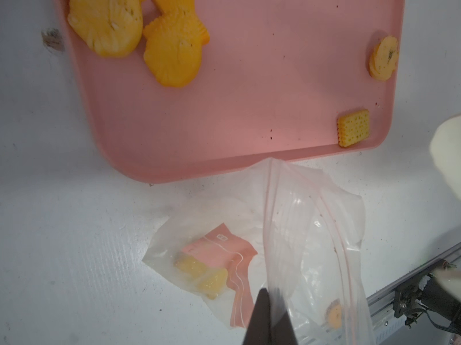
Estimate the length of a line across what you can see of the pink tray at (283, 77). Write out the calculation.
True size ≈ 32.3 cm
Edges: (80, 91), (394, 91)
Size in pixels = 394 - 80 = 314 px
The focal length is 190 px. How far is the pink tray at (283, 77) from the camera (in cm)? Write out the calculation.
Distance = focal length · true size / size in pixels = 190 · 32.3 / 314 = 19.5 cm
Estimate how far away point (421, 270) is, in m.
0.43
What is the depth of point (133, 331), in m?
0.17
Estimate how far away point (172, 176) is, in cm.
15.6
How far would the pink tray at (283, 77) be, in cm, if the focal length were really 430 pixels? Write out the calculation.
Distance = focal length · true size / size in pixels = 430 · 32.3 / 314 = 44.2 cm
